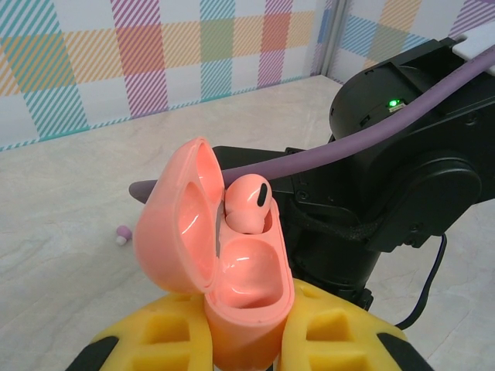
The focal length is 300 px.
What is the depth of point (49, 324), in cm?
31.1
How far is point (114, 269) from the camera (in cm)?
36.5
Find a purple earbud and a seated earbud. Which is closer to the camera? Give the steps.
Purple earbud: pixel (121, 236), depth ≈ 38.9 cm
Seated earbud: pixel (247, 202), depth ≈ 9.2 cm
Compare the depths: 9.2 < 38.9
Answer: seated earbud
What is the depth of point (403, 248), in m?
0.428
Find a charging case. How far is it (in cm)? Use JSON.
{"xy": [247, 286], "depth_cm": 7.7}
